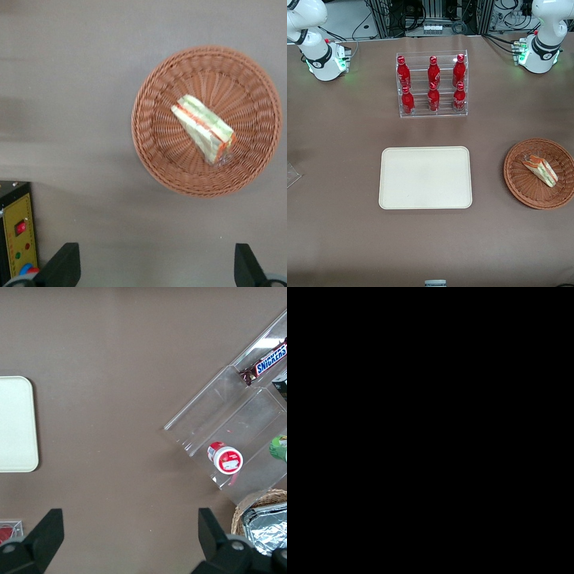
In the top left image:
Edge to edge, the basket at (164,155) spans 29.2 cm.
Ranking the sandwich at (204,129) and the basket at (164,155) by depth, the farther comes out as the basket.
